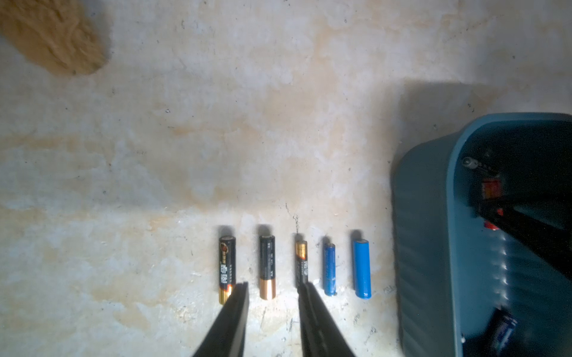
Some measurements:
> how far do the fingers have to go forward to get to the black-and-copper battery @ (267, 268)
5.3 centimeters.
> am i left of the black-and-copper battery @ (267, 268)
No.
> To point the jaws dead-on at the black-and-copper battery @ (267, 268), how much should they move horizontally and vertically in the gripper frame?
1.0 centimeters to the left and 4.8 centimeters down.
